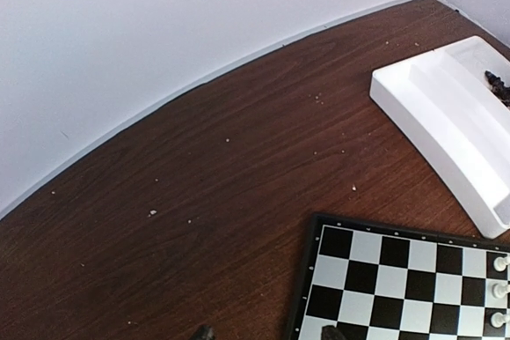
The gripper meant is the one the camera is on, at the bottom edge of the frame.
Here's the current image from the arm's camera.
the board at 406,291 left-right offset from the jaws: right 140 mm
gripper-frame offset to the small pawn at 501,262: right 259 mm / down 93 mm / forward 130 mm
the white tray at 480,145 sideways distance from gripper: right 298 mm
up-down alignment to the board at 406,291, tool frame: down 117 mm
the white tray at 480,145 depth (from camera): 336 mm
